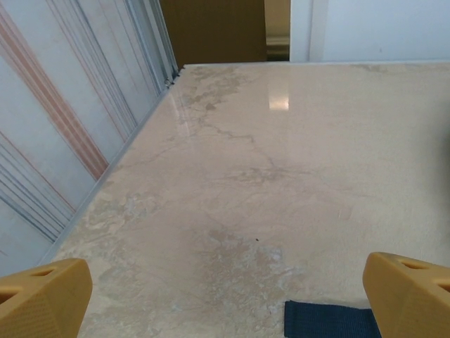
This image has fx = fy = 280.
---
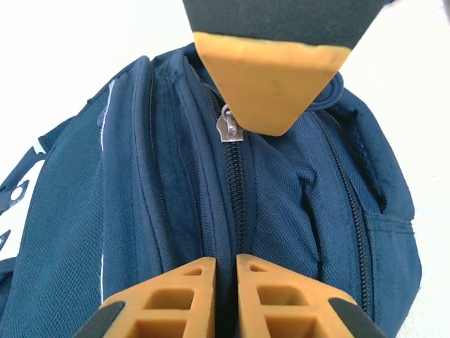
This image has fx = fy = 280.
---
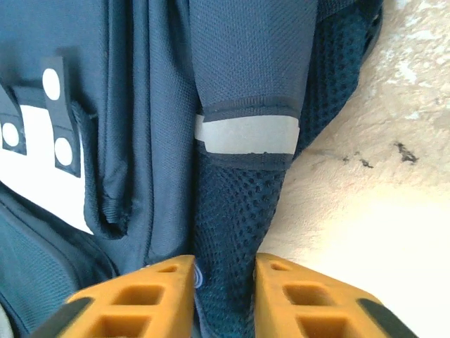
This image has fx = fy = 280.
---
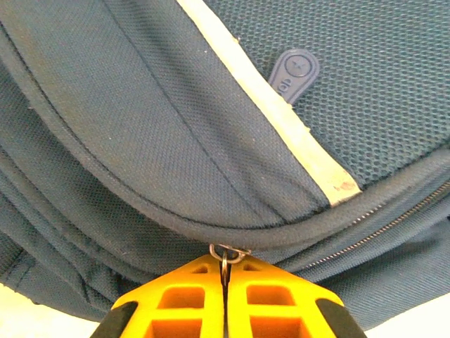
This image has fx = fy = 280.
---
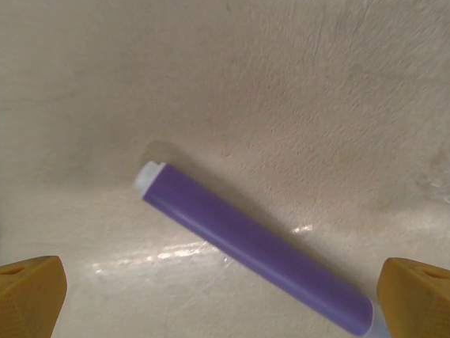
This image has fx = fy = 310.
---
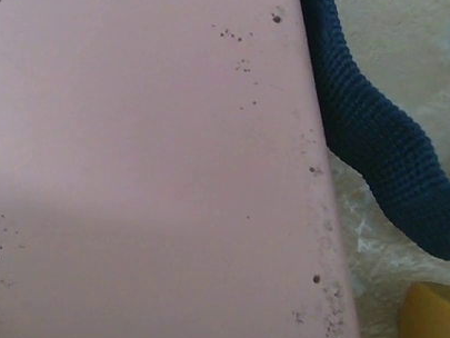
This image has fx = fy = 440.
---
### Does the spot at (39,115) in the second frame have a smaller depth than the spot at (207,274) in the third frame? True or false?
False

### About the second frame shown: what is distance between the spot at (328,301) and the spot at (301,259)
~3.9 cm

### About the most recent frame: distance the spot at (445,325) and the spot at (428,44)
~5.9 cm

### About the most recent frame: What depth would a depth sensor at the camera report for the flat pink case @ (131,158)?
~7.2 cm

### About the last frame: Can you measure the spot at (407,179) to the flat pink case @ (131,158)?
~5.3 cm

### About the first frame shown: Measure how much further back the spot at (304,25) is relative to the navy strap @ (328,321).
~29.8 cm

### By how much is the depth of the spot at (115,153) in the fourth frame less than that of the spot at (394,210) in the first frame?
17.3 cm

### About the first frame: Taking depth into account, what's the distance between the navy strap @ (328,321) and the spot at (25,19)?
~39.6 cm

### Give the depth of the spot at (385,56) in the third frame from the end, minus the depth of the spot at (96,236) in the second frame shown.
-5.3 cm

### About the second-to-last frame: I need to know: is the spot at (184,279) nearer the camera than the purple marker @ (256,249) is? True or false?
False

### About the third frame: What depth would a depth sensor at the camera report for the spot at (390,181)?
~12.4 cm

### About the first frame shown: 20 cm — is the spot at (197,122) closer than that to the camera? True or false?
False

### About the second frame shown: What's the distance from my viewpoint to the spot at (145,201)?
~11.5 cm

